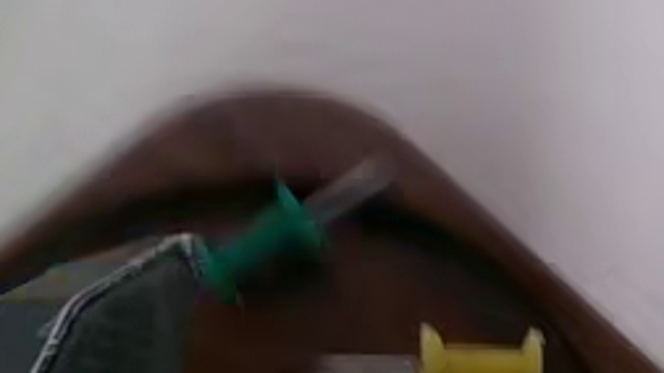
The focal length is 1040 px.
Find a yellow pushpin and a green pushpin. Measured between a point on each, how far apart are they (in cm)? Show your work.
Yellow pushpin: at (450, 366), depth ~ 11.3 cm
Green pushpin: at (292, 227), depth ~ 12.4 cm
Gap across the image ~ 2.4 cm
Depth gap = 12.4 - 11.3 = 1.1 cm
Total distance = sqrt(gap across the image**2 + depth gap**2) = sqrt(2.4**2 + 1.1**2) = 2.6 cm
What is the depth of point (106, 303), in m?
0.080
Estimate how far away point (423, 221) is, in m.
0.125
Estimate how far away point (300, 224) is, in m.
0.124
